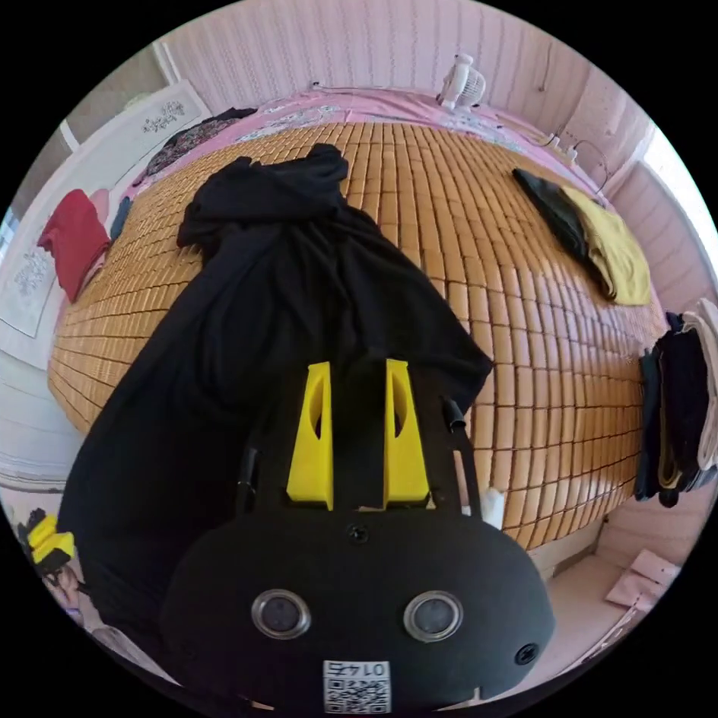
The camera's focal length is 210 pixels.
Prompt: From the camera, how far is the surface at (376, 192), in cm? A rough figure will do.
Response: 29 centimetres

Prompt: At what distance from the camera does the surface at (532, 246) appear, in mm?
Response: 250 millimetres

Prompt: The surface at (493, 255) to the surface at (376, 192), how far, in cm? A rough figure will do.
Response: 21 centimetres

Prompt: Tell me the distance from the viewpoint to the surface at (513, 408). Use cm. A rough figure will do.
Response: 19 centimetres

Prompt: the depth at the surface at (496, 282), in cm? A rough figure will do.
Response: 23 centimetres

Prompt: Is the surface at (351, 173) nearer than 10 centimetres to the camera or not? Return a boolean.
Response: false

